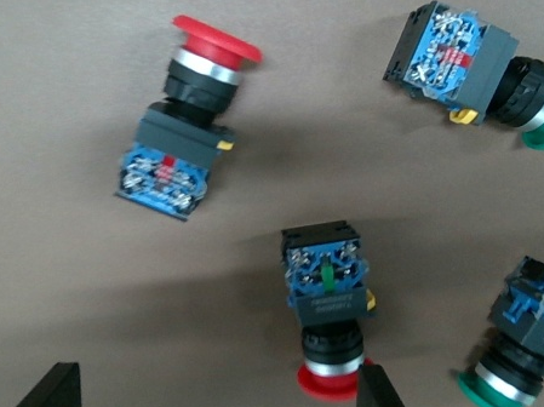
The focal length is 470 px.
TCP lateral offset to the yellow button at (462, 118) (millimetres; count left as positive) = -102
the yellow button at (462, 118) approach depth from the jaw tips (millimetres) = 47
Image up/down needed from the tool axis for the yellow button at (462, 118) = up
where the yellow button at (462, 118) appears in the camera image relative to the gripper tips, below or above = above
